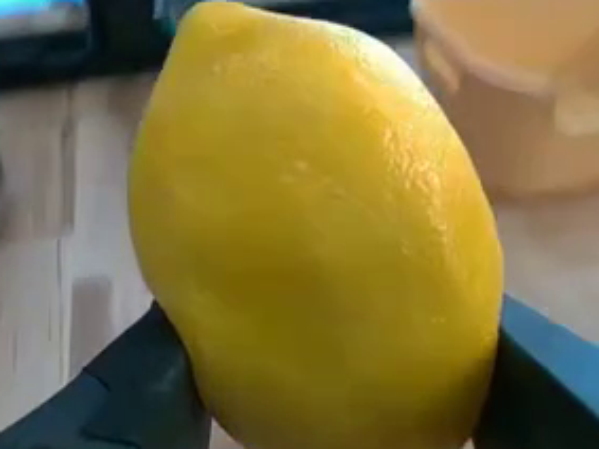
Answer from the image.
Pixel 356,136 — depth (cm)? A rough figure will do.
8 centimeters
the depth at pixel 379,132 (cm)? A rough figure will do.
8 centimeters
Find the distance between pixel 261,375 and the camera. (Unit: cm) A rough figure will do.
8 centimeters
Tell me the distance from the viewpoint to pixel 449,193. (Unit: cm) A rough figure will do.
8 centimeters
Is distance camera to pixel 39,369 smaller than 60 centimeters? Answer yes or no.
Yes
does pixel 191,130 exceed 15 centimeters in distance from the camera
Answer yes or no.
No
